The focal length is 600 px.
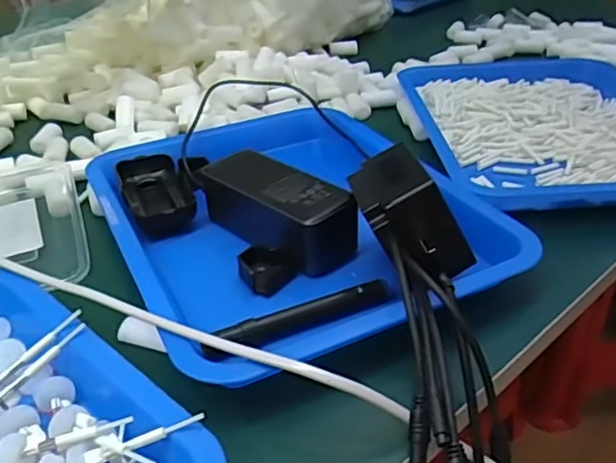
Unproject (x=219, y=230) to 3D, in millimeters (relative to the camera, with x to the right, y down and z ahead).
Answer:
(-75, -1, 505)

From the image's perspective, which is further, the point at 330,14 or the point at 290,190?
the point at 330,14

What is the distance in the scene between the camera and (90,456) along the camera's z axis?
28.3 cm

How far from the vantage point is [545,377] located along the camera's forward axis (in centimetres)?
116.7

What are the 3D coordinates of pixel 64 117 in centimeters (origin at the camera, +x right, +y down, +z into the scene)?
(-28.6, -13.3, 70.7)

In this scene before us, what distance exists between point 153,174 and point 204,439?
32.4cm

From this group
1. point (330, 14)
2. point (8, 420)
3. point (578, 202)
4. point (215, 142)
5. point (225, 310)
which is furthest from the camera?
point (330, 14)

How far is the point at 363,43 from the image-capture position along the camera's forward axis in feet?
3.253

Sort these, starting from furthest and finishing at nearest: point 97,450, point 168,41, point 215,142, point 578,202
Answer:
point 168,41, point 215,142, point 578,202, point 97,450

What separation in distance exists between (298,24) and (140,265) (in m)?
0.487

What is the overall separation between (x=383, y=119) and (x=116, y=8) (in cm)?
46.7

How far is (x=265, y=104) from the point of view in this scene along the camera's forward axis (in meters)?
0.709

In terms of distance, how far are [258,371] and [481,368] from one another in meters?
0.124

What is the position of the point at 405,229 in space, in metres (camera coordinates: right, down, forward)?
(0.060, -0.001, 0.374)

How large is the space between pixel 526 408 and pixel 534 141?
0.781 metres

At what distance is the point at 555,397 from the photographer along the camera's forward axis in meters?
1.181

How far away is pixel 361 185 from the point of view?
40.8 centimetres

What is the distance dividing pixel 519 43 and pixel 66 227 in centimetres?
67.2

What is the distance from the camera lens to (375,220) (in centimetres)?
37.8

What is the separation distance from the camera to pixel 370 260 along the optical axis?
44.6cm

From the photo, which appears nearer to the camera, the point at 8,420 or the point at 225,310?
the point at 8,420

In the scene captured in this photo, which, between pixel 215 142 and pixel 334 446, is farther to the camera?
pixel 215 142

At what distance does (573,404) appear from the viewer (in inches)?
46.51
